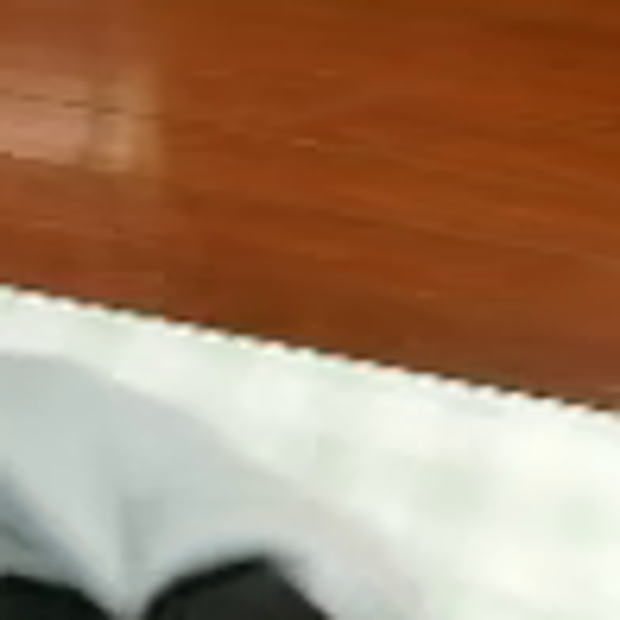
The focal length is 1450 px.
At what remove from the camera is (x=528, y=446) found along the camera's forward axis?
85.2 centimetres

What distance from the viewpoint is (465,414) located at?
863mm

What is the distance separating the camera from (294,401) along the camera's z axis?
2.827 ft

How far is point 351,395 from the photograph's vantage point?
0.867 meters

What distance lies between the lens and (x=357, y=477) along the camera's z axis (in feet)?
2.727

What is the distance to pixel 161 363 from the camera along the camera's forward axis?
2.862 feet

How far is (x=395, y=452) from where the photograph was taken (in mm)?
844
